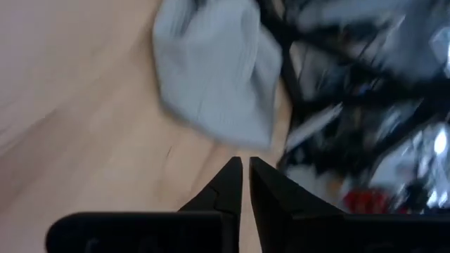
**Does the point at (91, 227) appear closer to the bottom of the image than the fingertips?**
Yes.

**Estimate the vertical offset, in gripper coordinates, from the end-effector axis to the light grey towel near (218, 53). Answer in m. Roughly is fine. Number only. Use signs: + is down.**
-0.05

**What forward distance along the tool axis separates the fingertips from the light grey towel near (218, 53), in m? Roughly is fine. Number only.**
0.17

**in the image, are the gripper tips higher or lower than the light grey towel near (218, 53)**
Lower.

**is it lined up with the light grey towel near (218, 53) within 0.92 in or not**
No.

